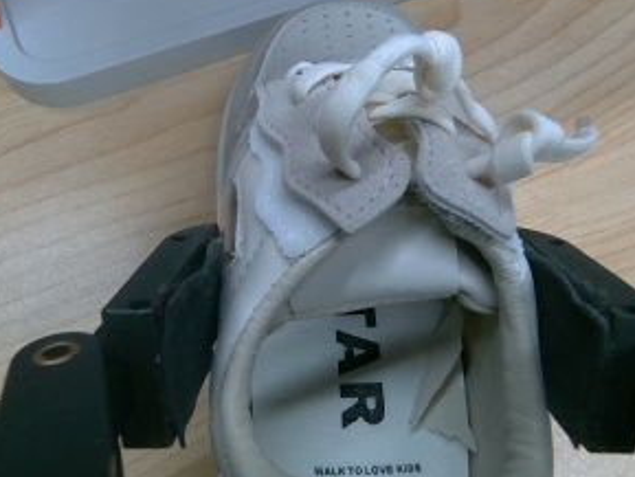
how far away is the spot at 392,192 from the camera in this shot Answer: around 2.8 inches
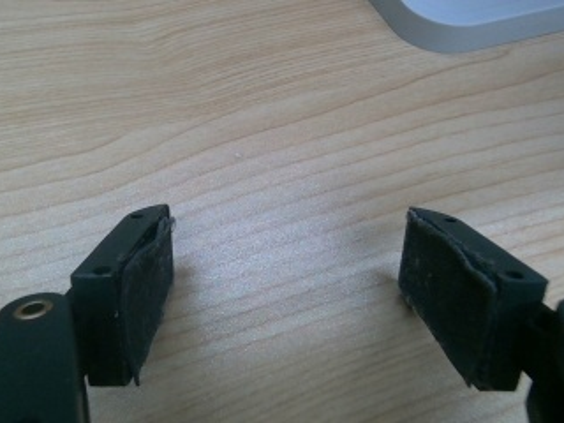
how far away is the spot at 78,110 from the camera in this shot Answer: around 5.2 inches
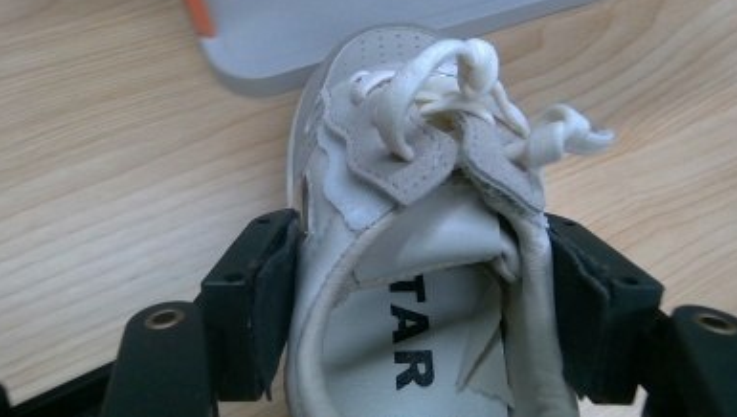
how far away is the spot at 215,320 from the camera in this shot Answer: around 2.7 inches
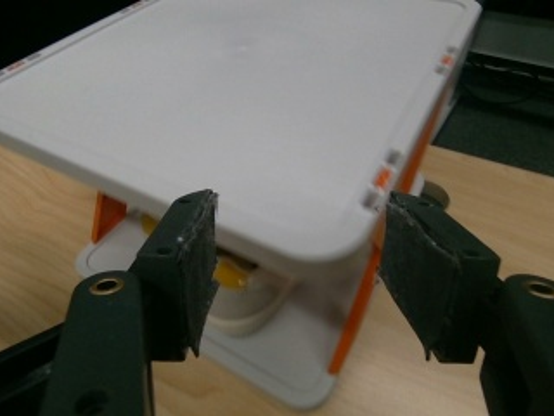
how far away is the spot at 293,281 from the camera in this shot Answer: around 11.7 inches
